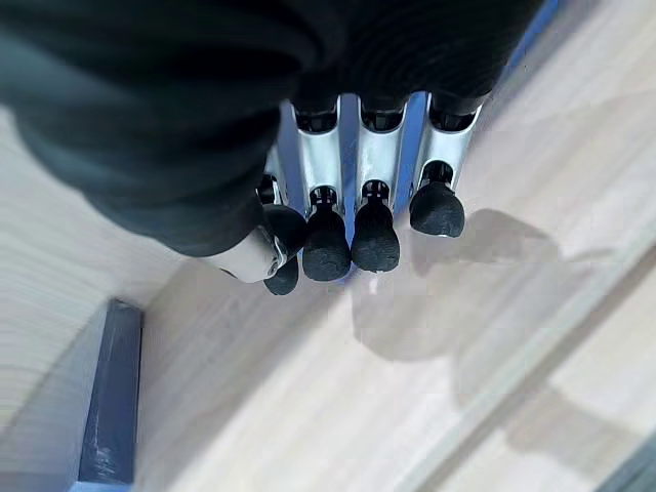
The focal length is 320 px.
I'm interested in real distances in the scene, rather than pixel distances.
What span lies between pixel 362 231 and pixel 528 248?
0.100m

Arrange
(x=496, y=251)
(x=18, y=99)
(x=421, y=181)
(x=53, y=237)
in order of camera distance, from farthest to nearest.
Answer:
(x=53, y=237) > (x=496, y=251) > (x=421, y=181) > (x=18, y=99)

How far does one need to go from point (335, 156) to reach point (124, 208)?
83 mm

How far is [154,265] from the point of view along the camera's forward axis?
0.393m

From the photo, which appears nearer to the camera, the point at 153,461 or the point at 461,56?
the point at 461,56

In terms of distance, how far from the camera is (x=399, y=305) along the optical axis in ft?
0.632

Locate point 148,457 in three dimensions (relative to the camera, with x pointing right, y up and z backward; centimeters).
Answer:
(-14.0, -16.5, -27.4)

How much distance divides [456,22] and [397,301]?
0.499ft

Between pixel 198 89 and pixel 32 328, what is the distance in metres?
0.461

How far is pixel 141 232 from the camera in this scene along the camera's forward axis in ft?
0.229

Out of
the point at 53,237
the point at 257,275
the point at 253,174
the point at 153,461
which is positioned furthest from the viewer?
the point at 53,237

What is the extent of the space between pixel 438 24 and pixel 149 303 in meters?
0.425

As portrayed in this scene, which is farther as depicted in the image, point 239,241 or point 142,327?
point 142,327

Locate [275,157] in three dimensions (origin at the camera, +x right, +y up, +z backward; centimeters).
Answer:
(-1.5, 3.9, -12.3)

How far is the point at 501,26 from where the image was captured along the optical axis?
0.063 metres

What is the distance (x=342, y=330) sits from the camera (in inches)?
8.26

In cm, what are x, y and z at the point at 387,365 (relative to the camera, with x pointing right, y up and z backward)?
(4.1, -5.8, -18.2)

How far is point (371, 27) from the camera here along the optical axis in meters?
0.060

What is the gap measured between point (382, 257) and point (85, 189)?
3.52 inches

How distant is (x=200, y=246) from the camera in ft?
0.251

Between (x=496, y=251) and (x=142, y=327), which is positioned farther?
(x=142, y=327)

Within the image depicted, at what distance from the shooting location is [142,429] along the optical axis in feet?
0.973

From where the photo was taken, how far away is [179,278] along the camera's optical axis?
38.2 centimetres
